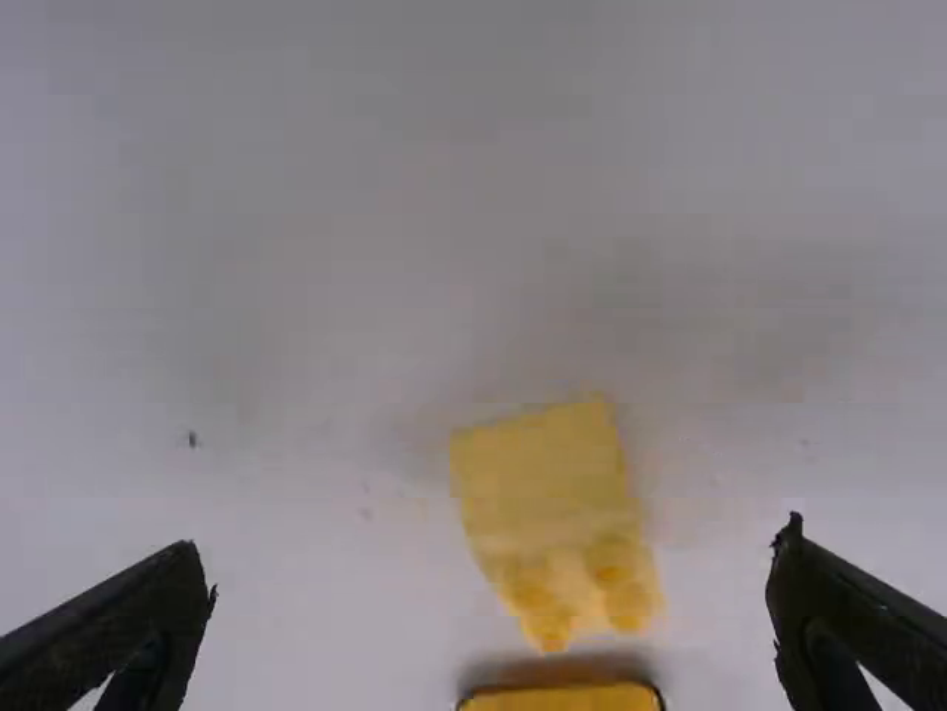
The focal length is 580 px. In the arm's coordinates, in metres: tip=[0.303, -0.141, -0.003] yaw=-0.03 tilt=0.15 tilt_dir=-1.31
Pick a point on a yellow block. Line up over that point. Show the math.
Yellow block: at (555, 513)
Spot straight below the gripper: (484, 489)
Error right in the image ~ 0.013 m
Error up in the image ~ -0.003 m
Image right, in the arm's axes = (cos(yaw), sin(yaw)) = (cos(-0.03), sin(-0.03)) = (1.000, -0.030)
Image up, in the arm's axes = (-sin(yaw), cos(yaw)) = (0.030, 1.000)
Move = error right * image right + error up * image up = 0.013 * (1.000, -0.030) + (-0.003) * (0.030, 1.000) = (0.013, -0.003) m
New position = tip + move = (0.303, -0.141) + (0.013, -0.003) = (0.316, -0.144) m
Length of the move = sqrt(0.013**2 + (-0.003)**2) = 0.013 m
Lined up before the move (within 0.02 m)? 0.013 < 0.02, so yes
